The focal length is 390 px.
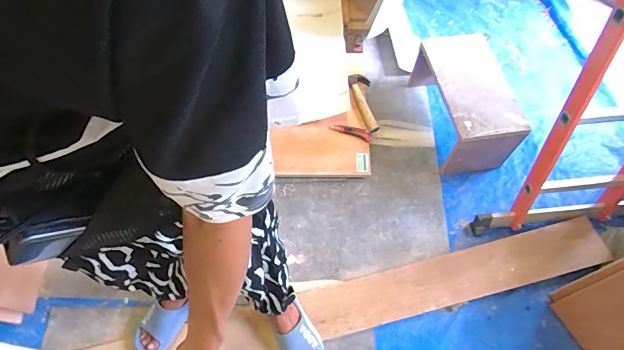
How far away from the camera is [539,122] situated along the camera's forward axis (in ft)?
5.373

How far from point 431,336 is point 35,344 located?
47.47 inches

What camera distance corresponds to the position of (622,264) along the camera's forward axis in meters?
1.118

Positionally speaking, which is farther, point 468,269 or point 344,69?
point 344,69

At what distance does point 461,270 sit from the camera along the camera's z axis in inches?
49.47

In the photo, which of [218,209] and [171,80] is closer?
[171,80]

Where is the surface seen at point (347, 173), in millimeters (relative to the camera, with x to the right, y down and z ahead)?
(135, -8, 1490)

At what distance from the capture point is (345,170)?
1.490 m

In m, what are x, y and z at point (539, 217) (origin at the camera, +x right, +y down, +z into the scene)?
(0.790, 0.147, 1.341)

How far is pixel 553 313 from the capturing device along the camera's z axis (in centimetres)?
122.1

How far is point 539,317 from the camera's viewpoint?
4.004ft

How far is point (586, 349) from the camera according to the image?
1.148m

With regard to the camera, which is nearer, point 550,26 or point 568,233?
point 568,233

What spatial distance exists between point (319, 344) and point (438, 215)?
2.059 feet

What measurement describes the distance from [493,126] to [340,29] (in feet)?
2.828

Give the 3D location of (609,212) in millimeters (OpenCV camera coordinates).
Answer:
(1027, 129, 1334)

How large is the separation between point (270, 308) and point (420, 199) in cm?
71.2

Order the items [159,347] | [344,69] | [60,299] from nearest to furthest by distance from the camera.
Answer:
[159,347]
[60,299]
[344,69]

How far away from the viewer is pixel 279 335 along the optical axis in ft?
3.680

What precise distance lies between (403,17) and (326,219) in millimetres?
1185

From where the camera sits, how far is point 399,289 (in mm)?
1242

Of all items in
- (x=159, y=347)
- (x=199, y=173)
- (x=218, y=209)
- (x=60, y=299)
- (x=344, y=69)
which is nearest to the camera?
(x=199, y=173)

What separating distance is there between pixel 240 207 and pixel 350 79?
142.2 cm
